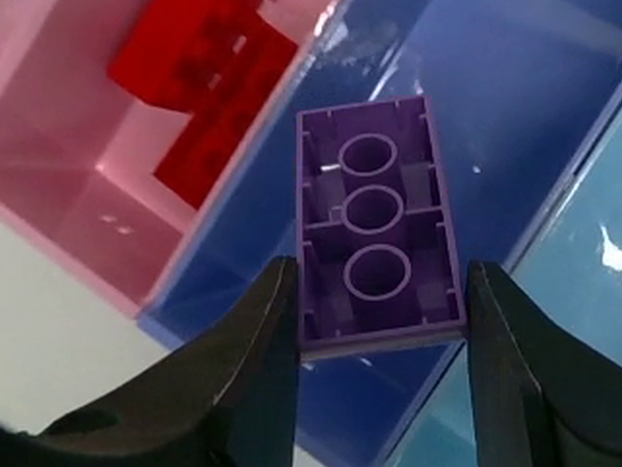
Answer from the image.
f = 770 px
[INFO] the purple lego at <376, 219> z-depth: 0.159 m.
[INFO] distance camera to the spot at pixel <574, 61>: 0.242 m.
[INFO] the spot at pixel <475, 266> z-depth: 0.137 m.
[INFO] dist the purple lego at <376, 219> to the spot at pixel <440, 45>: 0.118 m.
